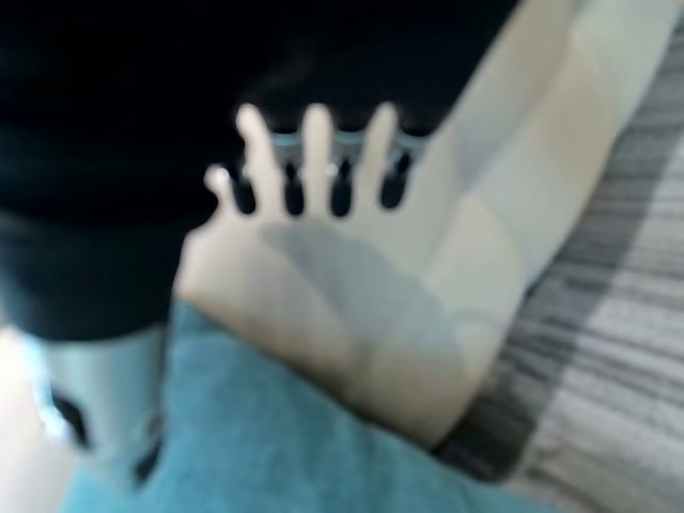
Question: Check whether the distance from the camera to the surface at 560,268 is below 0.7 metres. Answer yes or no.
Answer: Yes.

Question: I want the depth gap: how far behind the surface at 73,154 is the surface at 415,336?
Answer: 0.262 metres.

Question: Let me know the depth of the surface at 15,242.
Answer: 0.057 metres.

